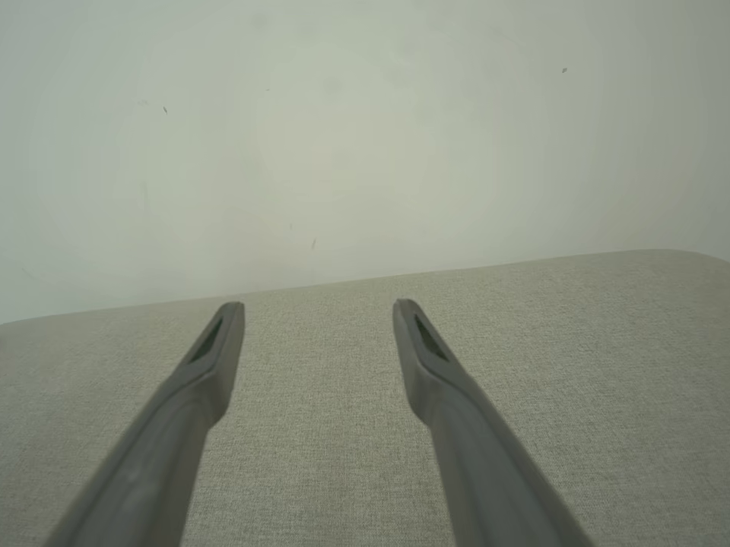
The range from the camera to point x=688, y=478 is 0.196 m.
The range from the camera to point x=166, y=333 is 0.396 m.
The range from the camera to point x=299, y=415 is 0.259 m.
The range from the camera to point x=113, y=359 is 0.353 m.
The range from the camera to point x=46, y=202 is 0.621 m.
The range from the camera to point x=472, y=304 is 0.373 m.
